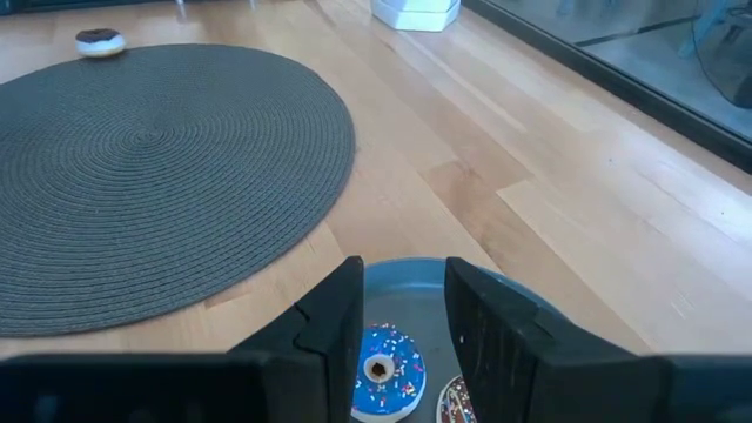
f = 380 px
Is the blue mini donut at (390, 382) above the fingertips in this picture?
no
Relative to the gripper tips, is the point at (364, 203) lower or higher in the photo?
higher
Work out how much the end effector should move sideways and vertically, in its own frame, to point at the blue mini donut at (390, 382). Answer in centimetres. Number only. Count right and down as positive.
-0.3, 9.1
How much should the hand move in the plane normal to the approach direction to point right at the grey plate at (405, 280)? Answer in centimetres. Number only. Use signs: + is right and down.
0.8, 6.9
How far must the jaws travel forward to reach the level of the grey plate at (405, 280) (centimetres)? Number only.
11.5
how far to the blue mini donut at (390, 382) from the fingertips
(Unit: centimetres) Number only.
10.5
